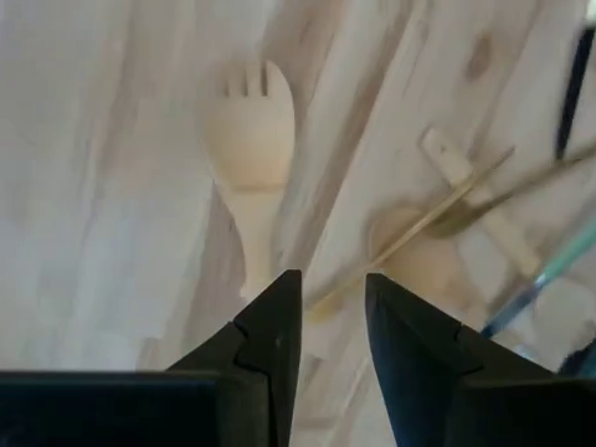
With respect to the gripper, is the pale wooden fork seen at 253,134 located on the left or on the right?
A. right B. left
B
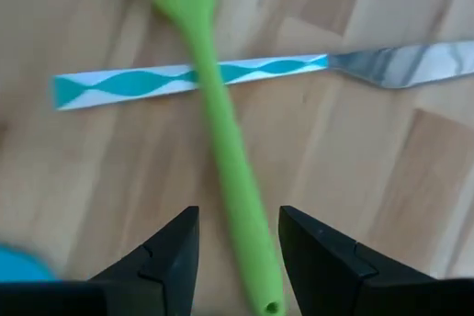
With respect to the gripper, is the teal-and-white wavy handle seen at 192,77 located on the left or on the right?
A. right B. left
B
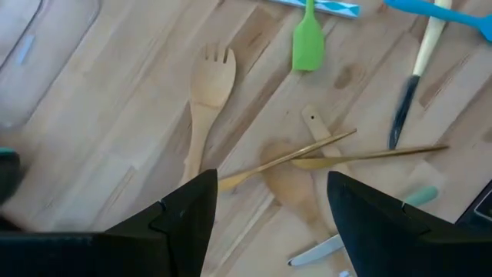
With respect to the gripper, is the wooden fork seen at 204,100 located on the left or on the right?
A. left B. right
A
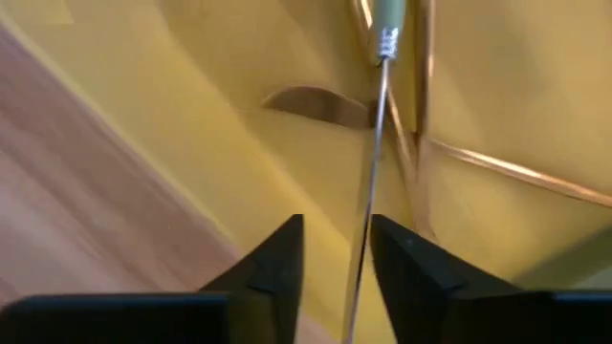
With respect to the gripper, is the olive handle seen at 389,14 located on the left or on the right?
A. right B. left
A
